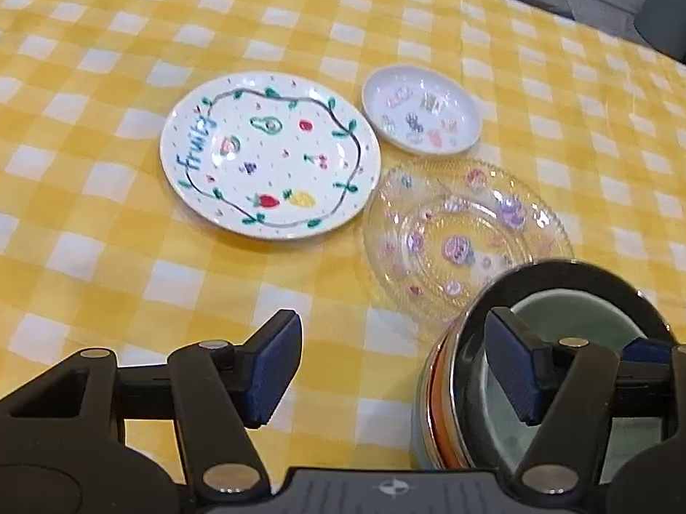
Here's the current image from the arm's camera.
To fit around the fruit-painted plate at (270, 157), the fingers should spread 14.9 cm.
To fit around the small white dish at (421, 110), the fingers should spread 10.0 cm.
The segment joining the yellow checked cloth at (27, 55) and the green bowl at (580, 324) has a length of 43.7 cm.
The black bowl at (572, 277) appears at a camera distance of 23.7 cm.
Given the fruit-painted plate at (270, 157) and the green bowl at (580, 324), the farther one from the lens is the fruit-painted plate.
The distance from the camera to the yellow checked cloth at (27, 55) is 35.8 cm.
The distance of the black bowl at (572, 277) from the fruit-painted plate at (270, 157) is about 21.2 cm.
